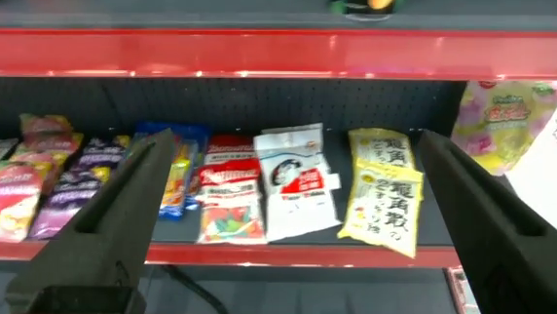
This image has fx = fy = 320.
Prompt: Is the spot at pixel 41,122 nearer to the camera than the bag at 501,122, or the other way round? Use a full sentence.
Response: Looking at the bag at 501,122 and the spot at pixel 41,122, what sits nearer the lens is the bag at 501,122.

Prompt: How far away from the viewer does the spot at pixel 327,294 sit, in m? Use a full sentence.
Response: The spot at pixel 327,294 lies at roughly 0.903 m from the camera.

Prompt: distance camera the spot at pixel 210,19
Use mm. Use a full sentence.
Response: Relative to the camera, the spot at pixel 210,19 sits at a depth of 273 mm.

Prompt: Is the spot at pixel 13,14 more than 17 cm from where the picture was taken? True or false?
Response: true

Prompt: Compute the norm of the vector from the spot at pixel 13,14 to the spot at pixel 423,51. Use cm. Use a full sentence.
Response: Between the spot at pixel 13,14 and the spot at pixel 423,51, the distance is 37.1 cm.

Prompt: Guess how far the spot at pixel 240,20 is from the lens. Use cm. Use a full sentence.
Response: The camera sees the spot at pixel 240,20 at a depth of 26.9 cm.

